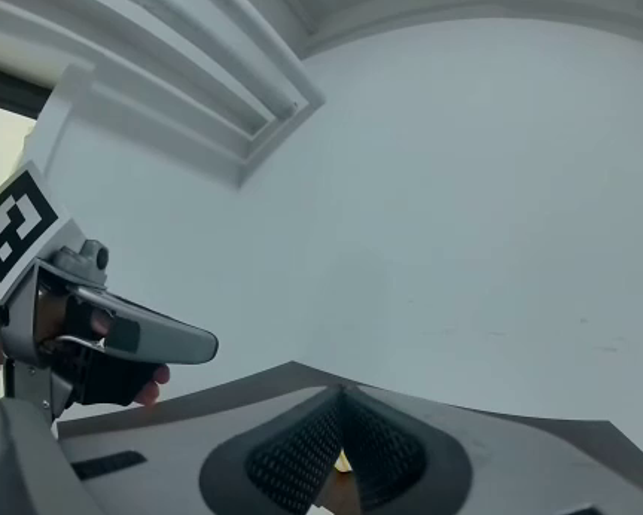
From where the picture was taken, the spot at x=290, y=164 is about 1189 mm away.
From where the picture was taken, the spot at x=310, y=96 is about 1125 mm away.
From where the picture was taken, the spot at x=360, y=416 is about 85 mm away.
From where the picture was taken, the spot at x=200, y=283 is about 1181 mm away.
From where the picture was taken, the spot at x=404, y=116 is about 900 mm away.
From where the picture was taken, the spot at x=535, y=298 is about 544 mm away.
